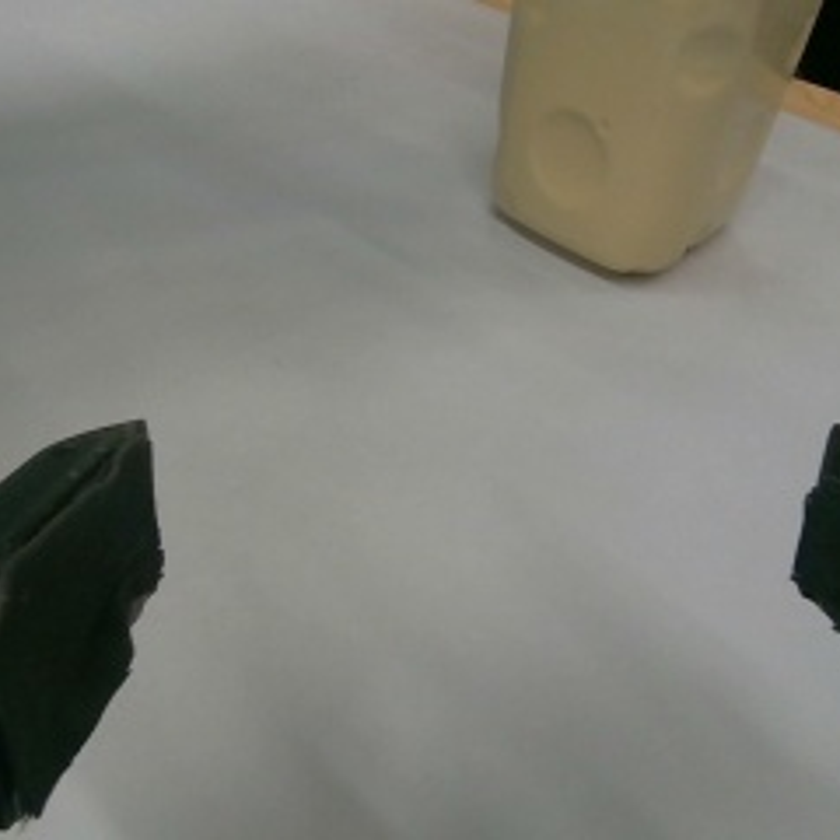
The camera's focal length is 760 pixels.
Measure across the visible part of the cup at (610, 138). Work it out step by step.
Actual span ~ 9.6 cm
Opposite edges: (498, 138), (768, 138)
Span in pixels = 768 - 498 = 270 px
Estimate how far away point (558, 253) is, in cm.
29.5
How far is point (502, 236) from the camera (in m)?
0.301
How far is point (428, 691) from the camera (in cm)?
17.7
